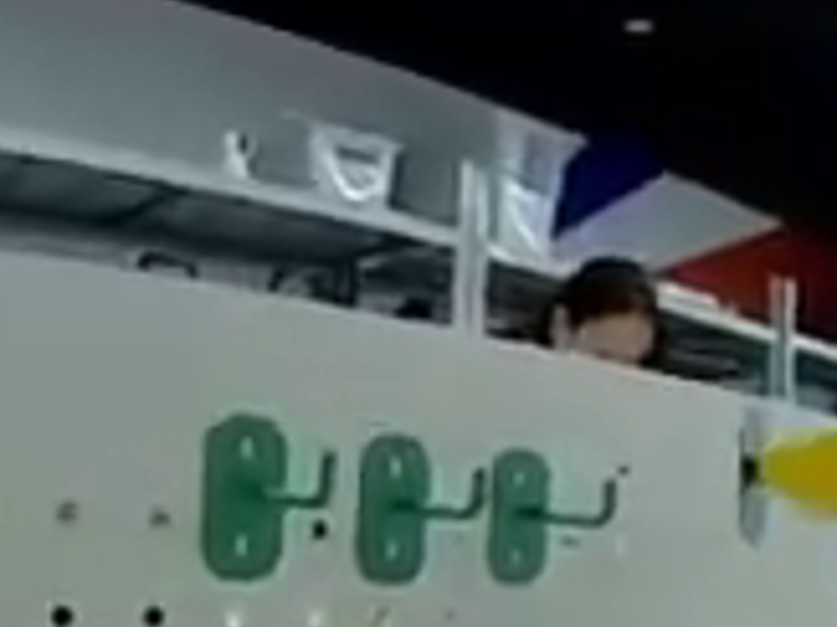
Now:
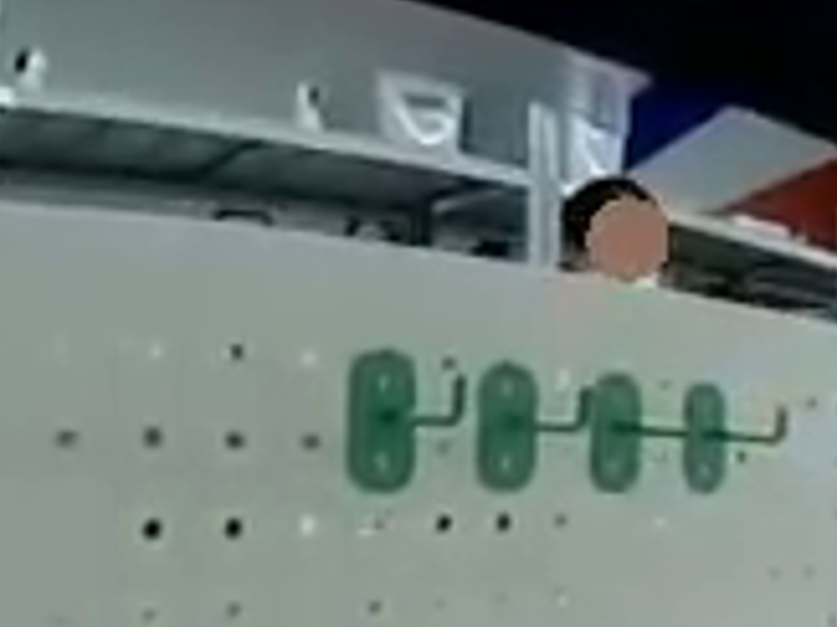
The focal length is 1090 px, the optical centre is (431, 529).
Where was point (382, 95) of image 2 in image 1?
[314, 146]
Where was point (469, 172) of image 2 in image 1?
[397, 229]
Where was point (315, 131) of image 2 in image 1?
[242, 179]
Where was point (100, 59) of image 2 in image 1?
[33, 95]
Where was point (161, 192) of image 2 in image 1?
[86, 236]
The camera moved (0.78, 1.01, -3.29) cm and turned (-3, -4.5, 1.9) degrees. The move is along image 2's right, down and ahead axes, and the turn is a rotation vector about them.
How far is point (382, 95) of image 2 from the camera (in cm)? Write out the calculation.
In image 1: (314, 146)
Lens distortion: too large to triangulate
Depth by eye ≈ 272.0 cm
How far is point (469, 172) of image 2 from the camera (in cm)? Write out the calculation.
In image 1: (397, 229)
Lens distortion: too large to triangulate
Depth by eye ≈ 279.2 cm
